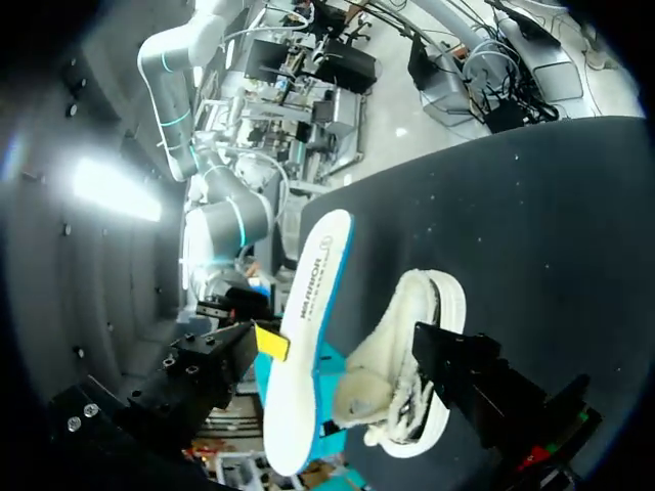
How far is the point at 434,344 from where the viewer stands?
0.260 ft

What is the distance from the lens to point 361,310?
38.4 cm

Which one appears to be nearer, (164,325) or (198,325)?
(198,325)

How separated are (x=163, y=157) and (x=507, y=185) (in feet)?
15.28

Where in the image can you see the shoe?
[404, 380]

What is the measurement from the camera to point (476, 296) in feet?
0.63

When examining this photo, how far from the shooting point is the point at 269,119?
1.80m

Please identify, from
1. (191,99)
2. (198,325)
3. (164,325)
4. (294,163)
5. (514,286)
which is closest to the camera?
(514,286)

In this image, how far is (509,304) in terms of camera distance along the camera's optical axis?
154 mm

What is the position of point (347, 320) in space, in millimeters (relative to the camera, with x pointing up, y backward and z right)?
(-141, -427, 28)

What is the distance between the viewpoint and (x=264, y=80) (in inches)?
63.51

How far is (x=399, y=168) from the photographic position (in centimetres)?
31.6

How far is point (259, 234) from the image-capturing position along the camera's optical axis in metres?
0.40

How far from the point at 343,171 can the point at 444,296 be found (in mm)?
1997

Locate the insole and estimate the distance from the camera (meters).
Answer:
(308, 339), 0.151 meters

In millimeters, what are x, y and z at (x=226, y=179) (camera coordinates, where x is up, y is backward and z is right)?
(169, -443, -251)

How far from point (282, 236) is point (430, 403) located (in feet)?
4.07

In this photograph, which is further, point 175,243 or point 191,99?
point 175,243

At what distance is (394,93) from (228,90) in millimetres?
4514
